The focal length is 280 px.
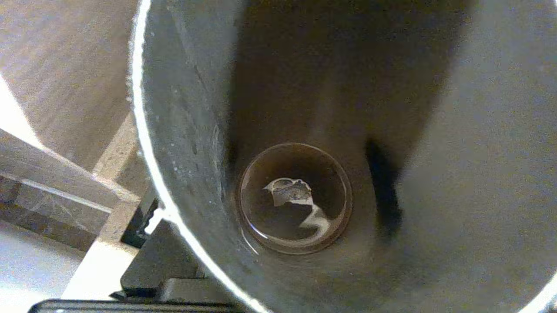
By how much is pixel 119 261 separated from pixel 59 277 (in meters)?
0.317

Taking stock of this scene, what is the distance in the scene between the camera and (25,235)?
48.3 centimetres

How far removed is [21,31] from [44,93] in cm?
3.0

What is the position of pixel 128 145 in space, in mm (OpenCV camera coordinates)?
(-108, -11, 205)

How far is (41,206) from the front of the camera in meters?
0.518

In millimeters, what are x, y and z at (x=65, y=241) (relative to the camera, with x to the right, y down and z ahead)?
(-368, 138, 490)

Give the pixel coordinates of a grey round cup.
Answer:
[196,87]

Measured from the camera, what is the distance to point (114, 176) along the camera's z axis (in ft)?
0.645

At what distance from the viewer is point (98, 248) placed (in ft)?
0.744

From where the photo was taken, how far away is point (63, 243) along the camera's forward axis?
1.599 ft

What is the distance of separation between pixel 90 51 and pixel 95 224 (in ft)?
1.424

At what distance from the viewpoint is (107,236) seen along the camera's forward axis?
22.5 cm

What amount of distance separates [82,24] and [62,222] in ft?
1.574

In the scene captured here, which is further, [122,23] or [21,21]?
[122,23]

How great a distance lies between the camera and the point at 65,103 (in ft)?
0.528

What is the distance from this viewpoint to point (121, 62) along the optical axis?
19.2 centimetres

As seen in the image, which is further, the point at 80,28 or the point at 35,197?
the point at 35,197

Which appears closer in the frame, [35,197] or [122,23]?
[122,23]
